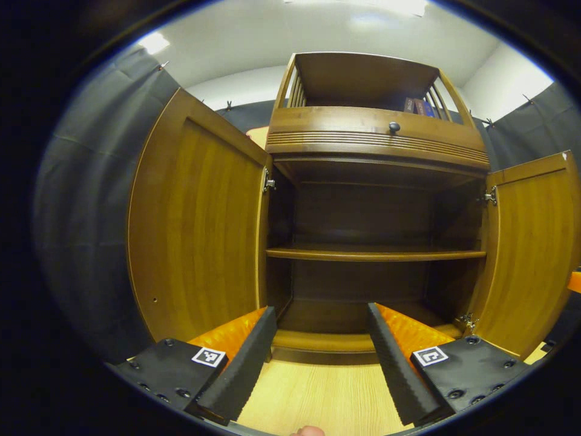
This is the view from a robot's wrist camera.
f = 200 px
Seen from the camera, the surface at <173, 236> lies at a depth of 188 millimetres.
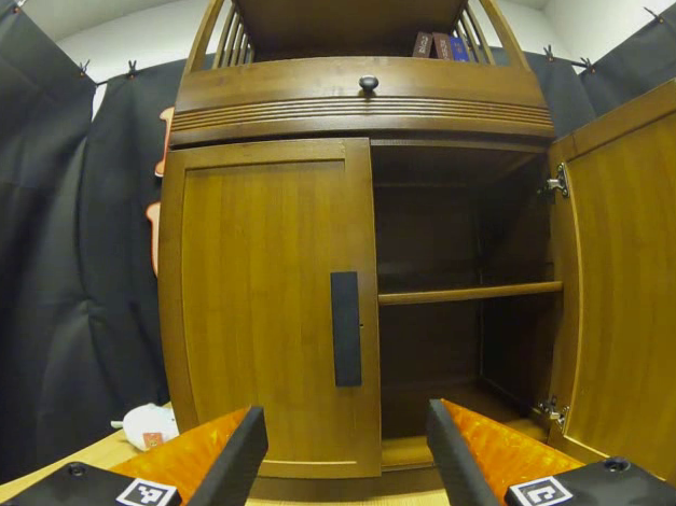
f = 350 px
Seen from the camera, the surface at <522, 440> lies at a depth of 95 millimetres.
